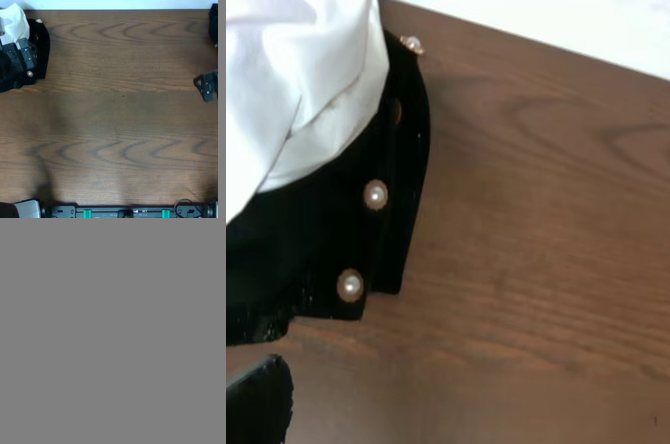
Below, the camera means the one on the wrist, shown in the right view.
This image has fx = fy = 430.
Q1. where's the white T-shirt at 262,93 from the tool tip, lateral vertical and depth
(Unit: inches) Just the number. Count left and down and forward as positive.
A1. [5.2, -1.3, 7.3]

